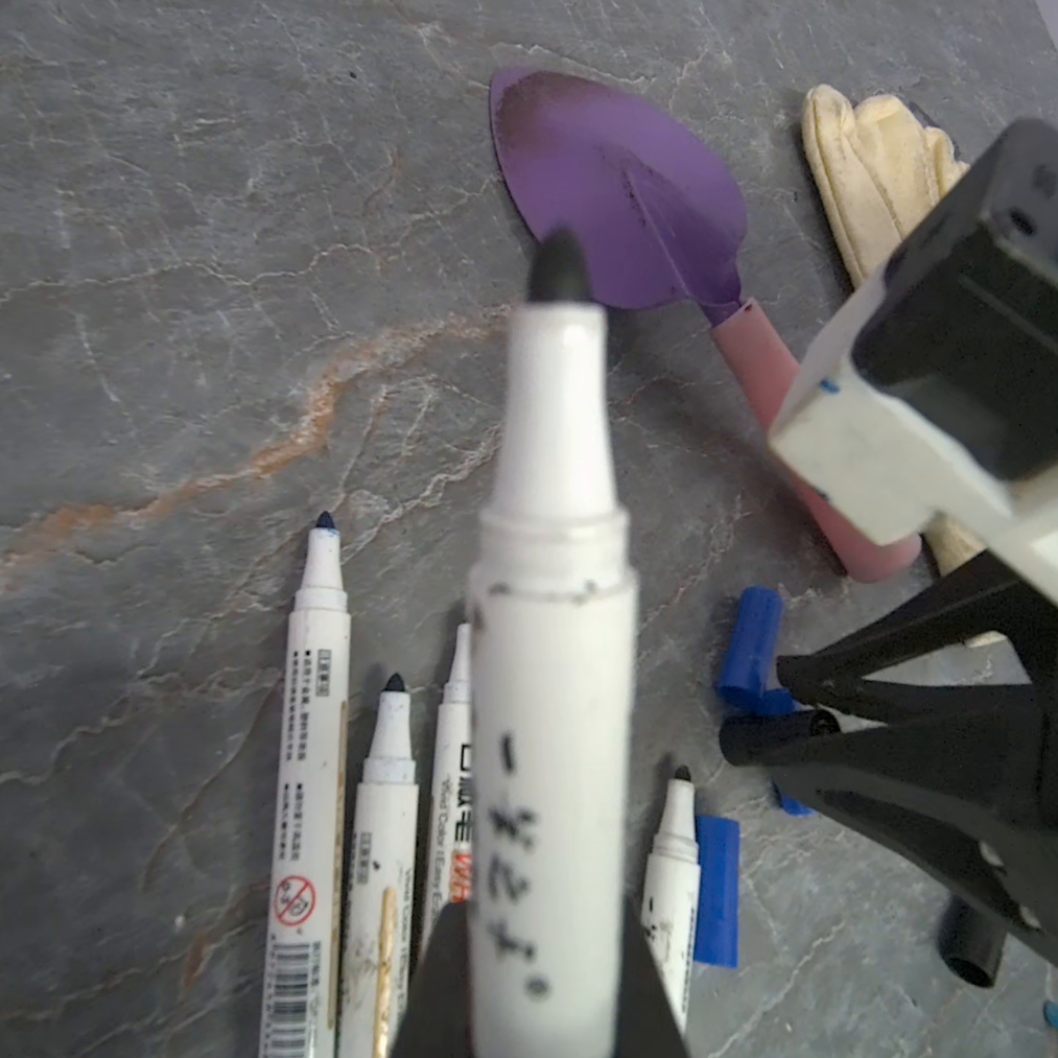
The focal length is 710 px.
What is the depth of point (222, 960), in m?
0.144
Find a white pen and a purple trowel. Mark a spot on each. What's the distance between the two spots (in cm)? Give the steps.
White pen: pixel (551, 602), depth ≈ 5.1 cm
Purple trowel: pixel (607, 171), depth ≈ 22.7 cm
Difference across the image ≈ 11.8 cm
Depth difference = 22.7 - 5.1 = 17.6 cm
Total distance = √(difference across the image² + depth difference²) = √(11.8² + 17.6²) = 21.2 cm
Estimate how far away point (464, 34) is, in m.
0.246
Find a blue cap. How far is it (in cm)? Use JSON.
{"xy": [719, 837], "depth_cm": 19.1}
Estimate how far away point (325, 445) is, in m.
0.183
